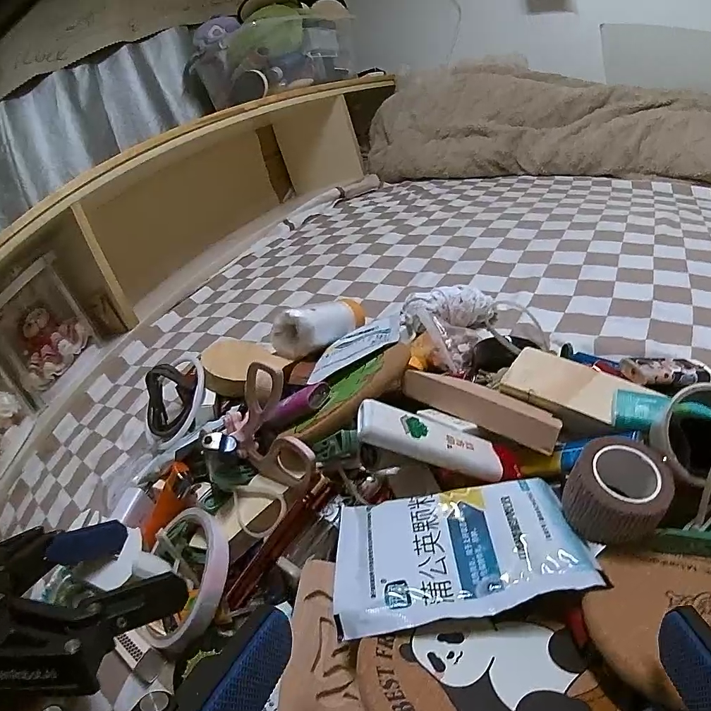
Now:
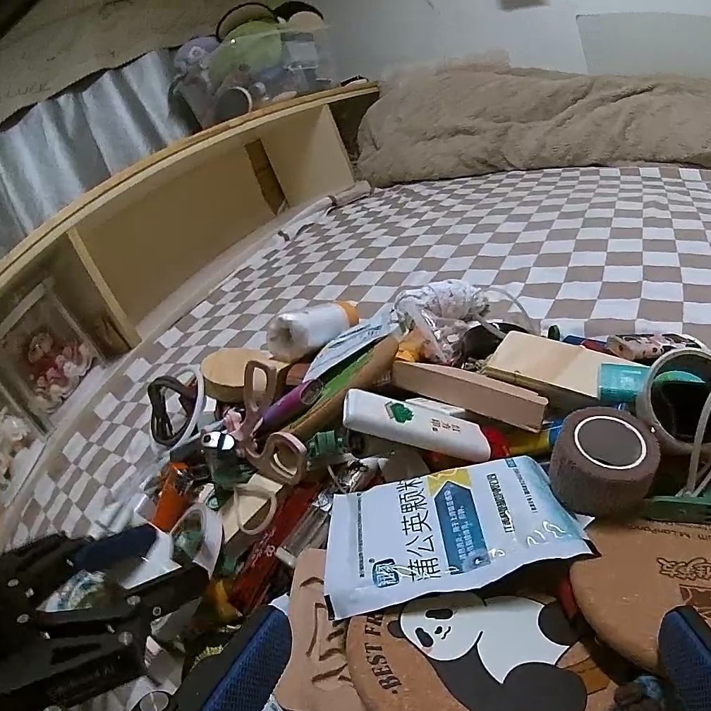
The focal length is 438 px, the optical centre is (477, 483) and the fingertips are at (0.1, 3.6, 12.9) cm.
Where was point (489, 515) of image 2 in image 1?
[502, 539]
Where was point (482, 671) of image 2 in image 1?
[494, 697]
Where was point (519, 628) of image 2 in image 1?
[529, 655]
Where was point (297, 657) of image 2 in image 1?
[298, 666]
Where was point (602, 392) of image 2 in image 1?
[617, 419]
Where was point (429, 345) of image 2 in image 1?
[439, 353]
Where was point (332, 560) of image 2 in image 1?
[341, 576]
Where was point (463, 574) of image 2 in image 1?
[476, 600]
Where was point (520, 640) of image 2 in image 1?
[531, 666]
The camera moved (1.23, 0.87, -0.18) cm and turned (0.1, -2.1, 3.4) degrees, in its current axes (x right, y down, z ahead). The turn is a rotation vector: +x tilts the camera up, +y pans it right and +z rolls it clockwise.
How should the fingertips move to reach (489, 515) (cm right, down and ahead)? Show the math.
Match in image 1: (502, 539)
Lens distortion: small
Without the rotation = (502, 539) rotated by (-0.1, 2.1, -3.4) degrees = (521, 538)
Shift in x = 521 − 489 = 32 px
Pixels from centre = 521 − 477 = 44 px
Depth = (focal length × move right − pixels from centre × move ahead) / shift = (438 × 1.23 − 44 × (-0.18)) / 32 = (538.74 − (-7.92)) / 32 = 546.66 / 32 = 17.1 cm
Right of the camera = (x − centre x) × depth / focal length = (489 − 477) × 17.1 / 438 = 0.5 cm
Down from the camera = (y − centre y) × depth / focal length = (515 − 483) × 17.1 / 438 = 1.2 cm
From the fingertips = (right, down, depth) − fingertips = (0.5, 1.2, 17.1) − (0.1, 3.6, 12.9) = (0.4, -2.4, 4.2) cm
Would the fingertips close on that exact spot? no
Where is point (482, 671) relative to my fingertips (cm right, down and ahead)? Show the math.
Match in image 1: (494, 697)
Lens distortion: large, but it has little effect on this depth
Without the rotation = (494, 697) rotated by (-0.1, 2.1, -3.4) degrees = (523, 697)
Shift in x = 523 − 482 = 41 px
Pixels from centre = 523 − 477 = 46 px
Depth = (focal length × move right − pixels from centre × move ahead) / shift = (438 × 1.23 − 46 × (-0.18)) / 41 = (538.74 − (-8.28)) / 41 = 547.02 / 41 = 13.3 cm
Right of the camera ≈ 0.1 cm
Down from the camera ≈ 6.1 cm
From the fingertips = (right, down, depth) − fingertips = (0.1, 6.1, 13.3) − (0.1, 3.6, 12.9) = (0.0, 2.5, 0.4) cm
Would the fingertips close on that exact spot? no
